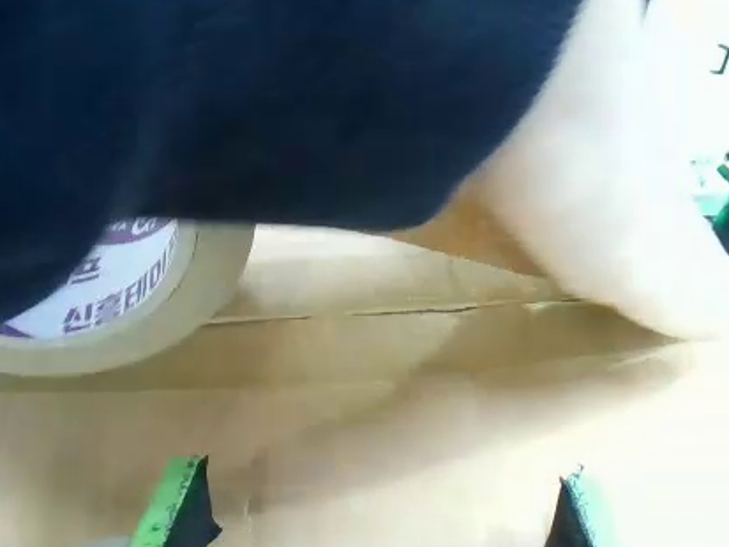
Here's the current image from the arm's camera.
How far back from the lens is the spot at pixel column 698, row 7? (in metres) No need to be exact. 0.52 m
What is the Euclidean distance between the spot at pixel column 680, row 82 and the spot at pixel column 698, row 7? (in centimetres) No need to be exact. 8 cm
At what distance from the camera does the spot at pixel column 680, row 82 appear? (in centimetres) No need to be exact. 56 cm
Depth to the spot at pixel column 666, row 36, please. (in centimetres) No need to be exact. 55 cm
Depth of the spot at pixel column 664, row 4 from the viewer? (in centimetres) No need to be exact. 55 cm
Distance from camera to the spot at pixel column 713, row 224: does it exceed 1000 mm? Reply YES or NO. NO
